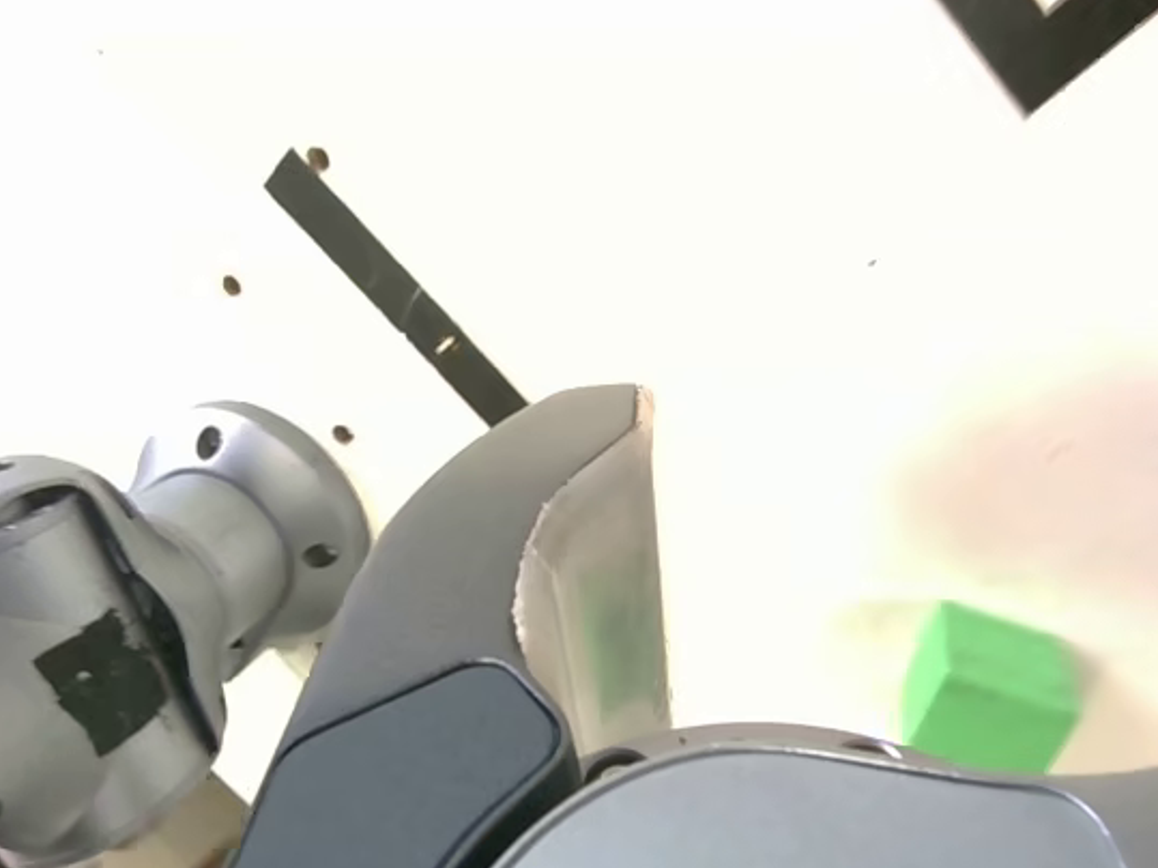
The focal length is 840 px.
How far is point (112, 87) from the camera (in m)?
0.287
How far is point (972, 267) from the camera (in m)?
0.236
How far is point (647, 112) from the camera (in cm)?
24.3
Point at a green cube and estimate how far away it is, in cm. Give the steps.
Position in the image: (989, 695)
Edge pixels: (910, 669), (1074, 721)
Size in the image = √((1074 − 910)² + (721 − 669)²) = 172 px
Real size ≈ 5.2 cm
Distance from the camera = focal length × real size / size in the image = 840 × 5.2 / 172 = 25.4 cm
